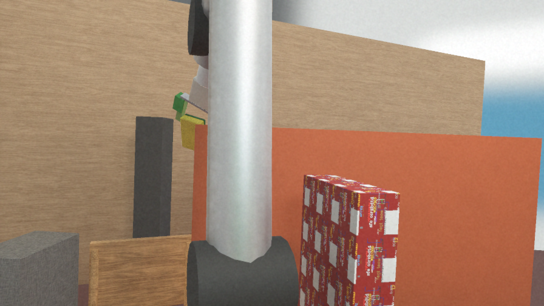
Does the spot at pixel <323, 300> fall at a range of less than 0.22 metres from the camera?
No

Does the spot at pixel <315, 304> fall at a range of less than 0.3 metres from the camera?
No

Does the spot at pixel <393, 254> fall at a range of less than 0.3 metres from the camera?
No

Does the spot at pixel <228, 128> fall at a range of less than 0.65 metres from the camera?
Yes

Does the spot at pixel <466, 262> fall at a range of less than 0.5 metres from the camera?
No

Does the spot at pixel <291, 274> fall at a range of less than 0.2 metres from the camera?
No

How far into the scene is the spot at pixel <224, 3>, counting from the camera? Reply in plain English.
About 0.429 metres from the camera.

What's the 3D distance the spot at pixel <466, 262> to the spot at pixel <228, 128>? Reply in plain English.
~0.625 metres

